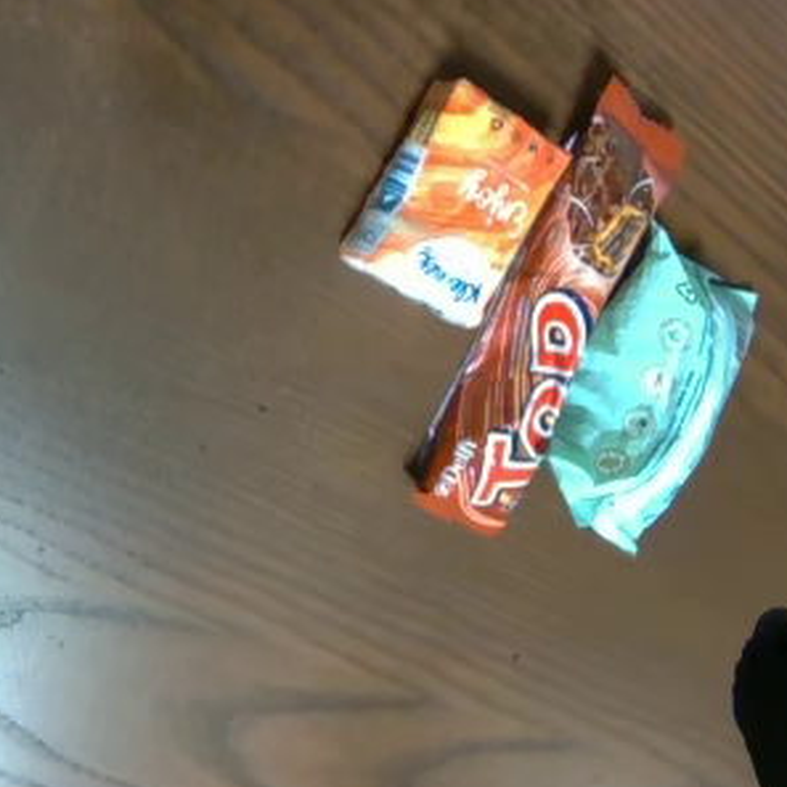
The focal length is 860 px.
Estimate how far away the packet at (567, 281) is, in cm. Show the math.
Actual size ≈ 16.9 cm
Edges: (449, 518), (648, 119)
Size in the image = sqrt((648 - 449)^2 + (518 - 119)^2) = 446 px
Distance from the camera = focal length * actual size / size in the image = 860 * 16.9 / 446 = 32.6 cm
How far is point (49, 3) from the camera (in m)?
0.270
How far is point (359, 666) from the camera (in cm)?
36.6
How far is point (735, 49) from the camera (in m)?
0.347
